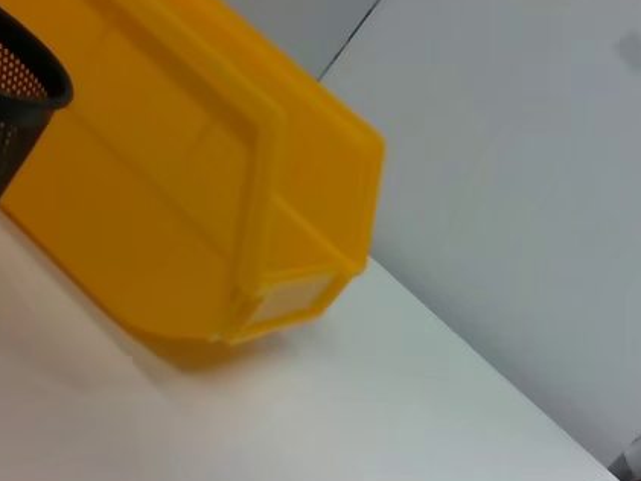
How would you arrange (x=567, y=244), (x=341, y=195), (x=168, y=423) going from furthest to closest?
(x=567, y=244) > (x=341, y=195) > (x=168, y=423)

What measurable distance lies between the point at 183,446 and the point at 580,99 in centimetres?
51.8

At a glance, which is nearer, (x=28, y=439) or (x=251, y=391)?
(x=28, y=439)

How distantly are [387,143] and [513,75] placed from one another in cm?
12.2

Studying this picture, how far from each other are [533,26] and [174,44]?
1.546 feet

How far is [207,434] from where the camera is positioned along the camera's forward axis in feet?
1.226

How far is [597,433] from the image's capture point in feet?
2.503

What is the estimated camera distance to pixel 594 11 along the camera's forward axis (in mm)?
751

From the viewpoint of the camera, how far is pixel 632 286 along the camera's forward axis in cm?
74.9

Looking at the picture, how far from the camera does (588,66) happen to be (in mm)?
754

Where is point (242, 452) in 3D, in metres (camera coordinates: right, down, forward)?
(-0.032, 0.087, 0.379)

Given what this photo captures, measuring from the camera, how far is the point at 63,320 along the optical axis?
0.374 meters

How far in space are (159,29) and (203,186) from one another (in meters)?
0.066

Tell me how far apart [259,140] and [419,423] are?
0.246 metres

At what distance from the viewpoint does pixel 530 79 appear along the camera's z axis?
30.32 inches

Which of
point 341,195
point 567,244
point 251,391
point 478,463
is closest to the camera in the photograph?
point 251,391

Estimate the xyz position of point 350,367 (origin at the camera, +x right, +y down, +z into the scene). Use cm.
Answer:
(1.8, 7.4, 54.1)

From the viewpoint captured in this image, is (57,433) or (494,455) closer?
(57,433)

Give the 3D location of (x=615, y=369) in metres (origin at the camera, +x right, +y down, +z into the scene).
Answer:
(0.239, 0.104, 0.756)

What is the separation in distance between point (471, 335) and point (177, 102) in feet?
1.578

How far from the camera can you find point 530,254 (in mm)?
776

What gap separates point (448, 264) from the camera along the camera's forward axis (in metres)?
0.800

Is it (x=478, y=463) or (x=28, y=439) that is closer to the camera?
(x=28, y=439)
